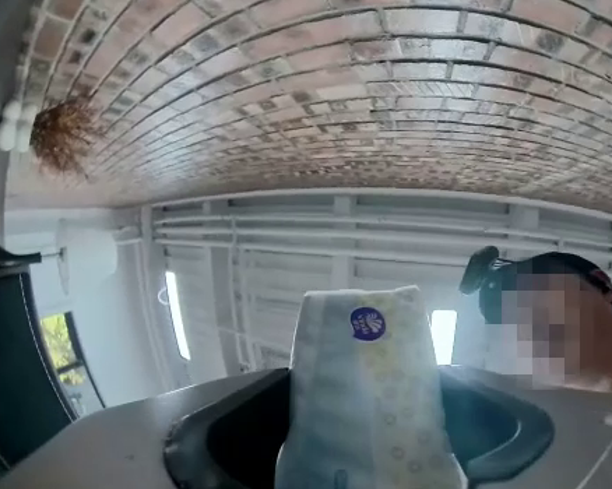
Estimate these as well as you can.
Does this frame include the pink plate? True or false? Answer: False
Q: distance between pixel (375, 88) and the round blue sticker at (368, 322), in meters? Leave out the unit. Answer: 0.505
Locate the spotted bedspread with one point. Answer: No spotted bedspread visible
